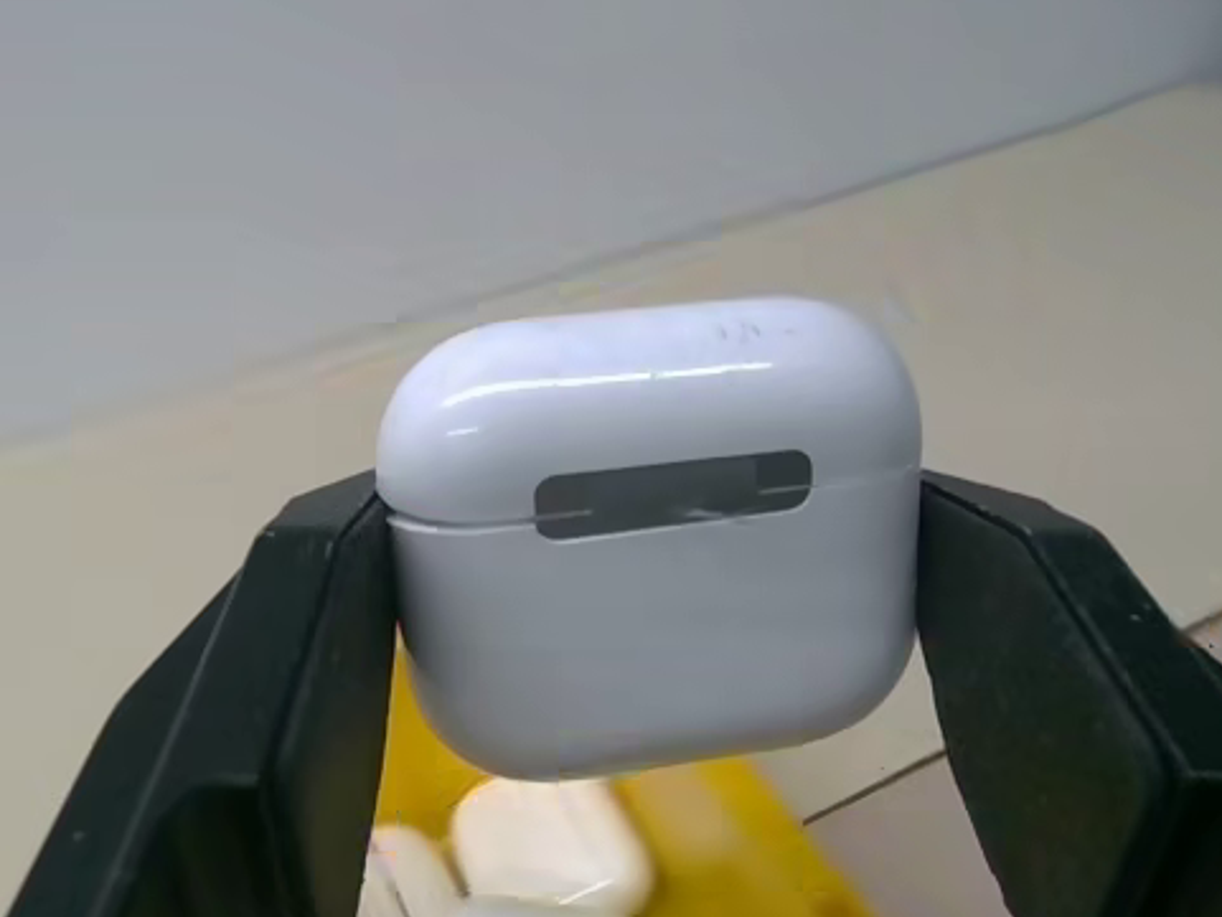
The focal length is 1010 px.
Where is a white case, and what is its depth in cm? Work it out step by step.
Location: (618, 608)
Endpoints: (399, 563), (915, 513)
Apparent size = sqrt((915 - 399)**2 + (563 - 513)**2) = 518 px
Real size ~ 4.7 cm
Depth = focal length * real size / apparent size = 1010 * 4.7 / 518 = 9.2 cm
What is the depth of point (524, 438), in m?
0.09
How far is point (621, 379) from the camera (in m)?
0.09
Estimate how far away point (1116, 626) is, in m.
0.07
